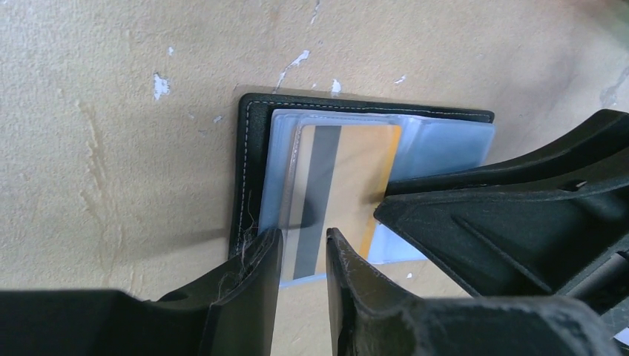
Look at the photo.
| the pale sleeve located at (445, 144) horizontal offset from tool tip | 7.8 centimetres right. |
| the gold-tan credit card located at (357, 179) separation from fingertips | 3.8 centimetres. |
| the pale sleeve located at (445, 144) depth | 17.7 centimetres. |
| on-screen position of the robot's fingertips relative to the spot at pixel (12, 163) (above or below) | Below. |
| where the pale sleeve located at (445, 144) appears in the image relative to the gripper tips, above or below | Above. |
